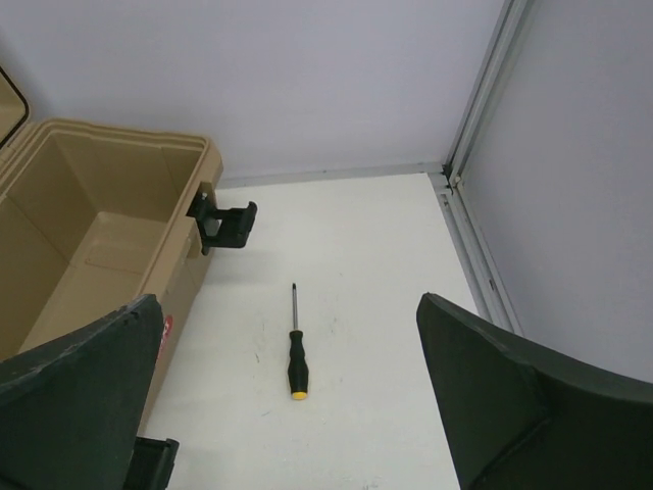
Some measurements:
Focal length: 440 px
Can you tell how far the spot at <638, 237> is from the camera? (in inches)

I'd say 16.5 inches.

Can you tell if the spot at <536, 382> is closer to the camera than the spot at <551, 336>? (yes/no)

yes

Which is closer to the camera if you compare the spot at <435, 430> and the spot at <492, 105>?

The spot at <435, 430>, I think.

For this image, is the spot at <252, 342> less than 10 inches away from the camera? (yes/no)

no

